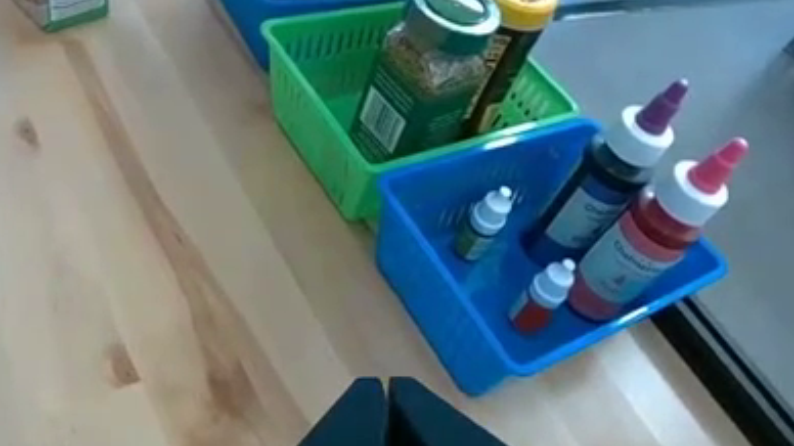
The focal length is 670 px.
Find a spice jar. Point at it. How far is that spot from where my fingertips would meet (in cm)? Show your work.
Where the fingertips would meet: at (401, 412), depth ≈ 10.9 cm
Spice jar: at (428, 76), depth ≈ 31.3 cm
Ahead = object depth - fingertip depth = 31.3 - 10.9 = 20.4 cm
Right of the fingertips ≈ 3.3 cm
Down from the fingertips ≈ -12.3 cm
Distance = √(ahead² + right² + down²) = √(20.4² + 3.3² + (-12.3)²) = 24.0 cm
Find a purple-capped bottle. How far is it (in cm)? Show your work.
Pixel: (623, 152)
Edge pixels: (547, 262), (677, 81)
Apparent size = √((677 - 547)² + (262 - 81)²) = 223 px
Real size ≈ 11.2 cm
Depth = focal length × real size / apparent size = 670 × 11.2 / 223 = 33.7 cm
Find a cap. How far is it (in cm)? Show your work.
Pixel: (551, 285)
Edge pixels: (540, 305), (565, 260)
Apparent size = √((565 - 540)² + (305 - 260)²) = 51 px
Real size ≈ 2.4 cm
Depth = focal length × real size / apparent size = 670 × 2.4 / 51 = 31.5 cm
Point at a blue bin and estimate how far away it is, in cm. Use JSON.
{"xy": [455, 293], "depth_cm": 28.5}
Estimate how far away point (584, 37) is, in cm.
220.7
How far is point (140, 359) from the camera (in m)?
0.29
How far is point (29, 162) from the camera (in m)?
0.33
